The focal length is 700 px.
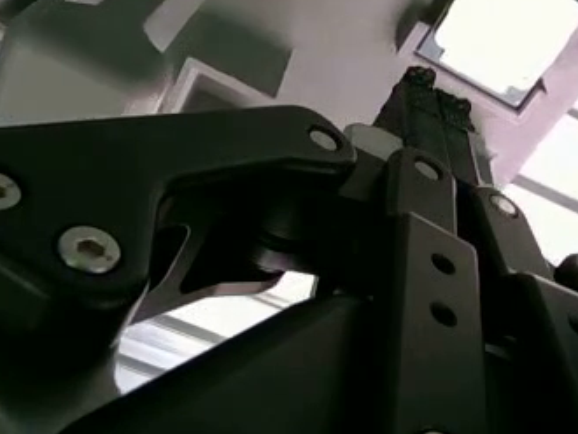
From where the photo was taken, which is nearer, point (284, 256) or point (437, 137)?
point (284, 256)

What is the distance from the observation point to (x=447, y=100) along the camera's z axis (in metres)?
0.158

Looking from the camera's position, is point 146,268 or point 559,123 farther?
point 559,123

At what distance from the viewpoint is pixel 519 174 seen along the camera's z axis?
0.973 feet

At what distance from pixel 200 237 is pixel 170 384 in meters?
0.037

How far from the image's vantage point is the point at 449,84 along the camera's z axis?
25.9 centimetres

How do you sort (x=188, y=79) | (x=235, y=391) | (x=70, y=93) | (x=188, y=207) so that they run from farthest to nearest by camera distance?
(x=188, y=79), (x=70, y=93), (x=188, y=207), (x=235, y=391)

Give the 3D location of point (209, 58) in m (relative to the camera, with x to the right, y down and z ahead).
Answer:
(-0.027, -0.055, 0.241)

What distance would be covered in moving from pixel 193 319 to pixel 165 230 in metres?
0.284

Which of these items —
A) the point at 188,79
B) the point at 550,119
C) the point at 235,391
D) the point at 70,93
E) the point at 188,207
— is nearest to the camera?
the point at 235,391

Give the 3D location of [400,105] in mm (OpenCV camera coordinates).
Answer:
(25, -25, 151)

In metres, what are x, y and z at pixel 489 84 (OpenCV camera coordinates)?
(0.075, -0.050, 0.252)

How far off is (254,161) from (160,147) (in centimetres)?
1.4

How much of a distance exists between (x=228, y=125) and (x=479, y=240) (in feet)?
0.148

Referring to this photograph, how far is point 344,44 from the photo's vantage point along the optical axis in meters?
0.266

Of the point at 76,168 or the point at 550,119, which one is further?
the point at 550,119

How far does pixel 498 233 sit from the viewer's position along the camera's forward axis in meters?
0.113

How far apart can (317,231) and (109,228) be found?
0.130ft

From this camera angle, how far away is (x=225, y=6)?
0.264m

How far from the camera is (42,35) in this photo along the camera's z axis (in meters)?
0.129

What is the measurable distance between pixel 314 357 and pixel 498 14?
0.632 ft

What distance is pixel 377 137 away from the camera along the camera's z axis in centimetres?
13.6

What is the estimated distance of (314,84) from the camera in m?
0.278
